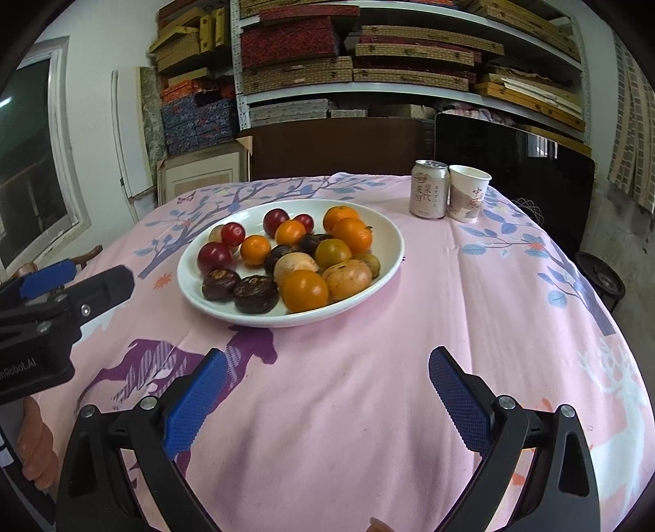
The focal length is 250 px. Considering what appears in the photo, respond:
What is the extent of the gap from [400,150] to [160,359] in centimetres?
113.6

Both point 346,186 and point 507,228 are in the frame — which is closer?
point 507,228

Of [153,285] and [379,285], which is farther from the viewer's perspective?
[153,285]

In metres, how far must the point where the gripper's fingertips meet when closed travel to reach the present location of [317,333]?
0.08

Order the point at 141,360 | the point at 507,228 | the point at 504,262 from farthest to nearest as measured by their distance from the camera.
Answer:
the point at 507,228 → the point at 504,262 → the point at 141,360

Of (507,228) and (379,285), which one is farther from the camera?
(507,228)

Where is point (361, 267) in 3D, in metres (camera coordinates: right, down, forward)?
(0.028, -0.011, 0.213)

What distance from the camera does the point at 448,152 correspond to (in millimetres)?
880

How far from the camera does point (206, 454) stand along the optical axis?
12.5cm

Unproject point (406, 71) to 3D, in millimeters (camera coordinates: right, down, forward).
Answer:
(341, -914, 790)

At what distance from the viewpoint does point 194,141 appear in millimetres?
1180

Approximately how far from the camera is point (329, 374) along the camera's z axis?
0.586 ft

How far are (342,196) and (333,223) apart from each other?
186 mm

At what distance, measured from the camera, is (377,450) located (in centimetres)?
12.8

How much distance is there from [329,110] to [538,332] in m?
1.22

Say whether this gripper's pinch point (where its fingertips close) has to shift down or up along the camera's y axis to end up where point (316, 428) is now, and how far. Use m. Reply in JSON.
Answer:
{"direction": "down", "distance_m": 0.061}

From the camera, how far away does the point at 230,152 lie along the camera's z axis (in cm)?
108.0

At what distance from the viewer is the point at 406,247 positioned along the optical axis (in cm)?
31.5

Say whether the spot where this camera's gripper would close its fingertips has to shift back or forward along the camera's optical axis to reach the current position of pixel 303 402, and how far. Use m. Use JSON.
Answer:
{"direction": "forward", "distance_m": 0.031}

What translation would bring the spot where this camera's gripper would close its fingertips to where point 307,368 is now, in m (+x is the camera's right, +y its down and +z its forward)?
(-0.017, 0.031, 0.054)

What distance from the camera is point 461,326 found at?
20.0cm

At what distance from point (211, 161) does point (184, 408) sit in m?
1.35

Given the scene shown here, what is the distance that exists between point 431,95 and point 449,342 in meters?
1.18

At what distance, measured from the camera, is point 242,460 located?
124 mm

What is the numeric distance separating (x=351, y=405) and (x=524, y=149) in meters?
1.25

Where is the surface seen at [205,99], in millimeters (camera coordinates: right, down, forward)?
(-748, -1093, 1102)

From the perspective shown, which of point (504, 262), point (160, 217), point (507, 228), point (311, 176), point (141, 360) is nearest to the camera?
point (141, 360)
